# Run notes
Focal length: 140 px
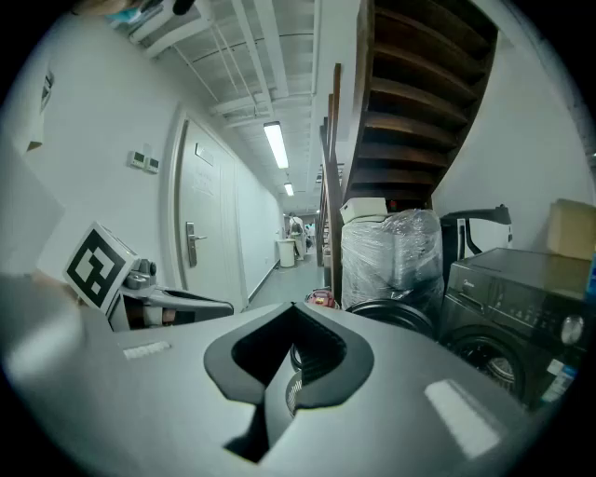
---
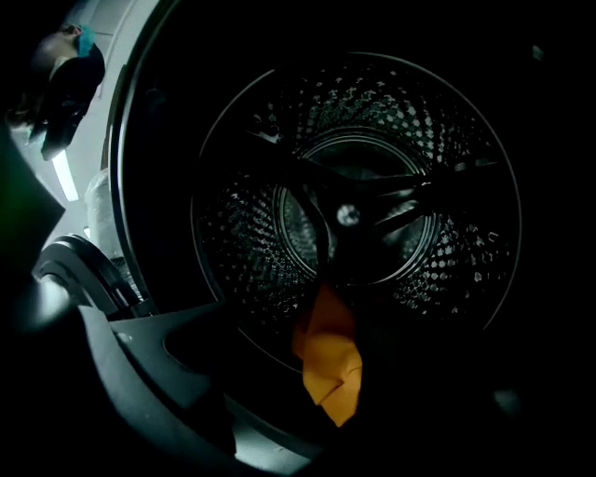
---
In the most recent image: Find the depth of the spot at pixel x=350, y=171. 0.382 m
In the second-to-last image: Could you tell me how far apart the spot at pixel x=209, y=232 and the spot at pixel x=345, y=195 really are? 1.412 m
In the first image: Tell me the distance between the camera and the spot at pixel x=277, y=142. 1.704 m
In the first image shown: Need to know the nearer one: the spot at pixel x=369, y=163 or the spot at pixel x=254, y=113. the spot at pixel x=369, y=163
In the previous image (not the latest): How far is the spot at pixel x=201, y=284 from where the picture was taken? 1.006 m
